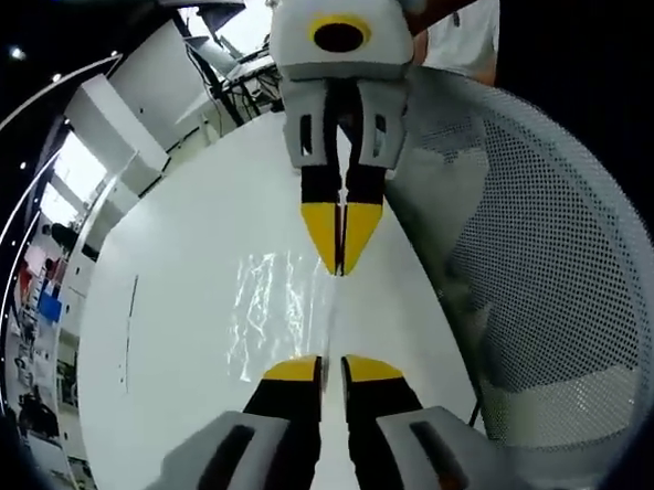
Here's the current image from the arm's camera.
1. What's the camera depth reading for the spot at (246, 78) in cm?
Around 57.9 cm.
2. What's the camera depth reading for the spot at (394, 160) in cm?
Around 12.8 cm.
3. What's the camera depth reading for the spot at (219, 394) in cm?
Around 22.7 cm.
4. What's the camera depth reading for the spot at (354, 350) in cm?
Around 21.3 cm.
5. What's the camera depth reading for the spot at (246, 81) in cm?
Around 58.9 cm.
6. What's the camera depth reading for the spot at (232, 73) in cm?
Around 60.8 cm.
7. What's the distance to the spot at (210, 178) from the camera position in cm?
Around 52.8 cm.
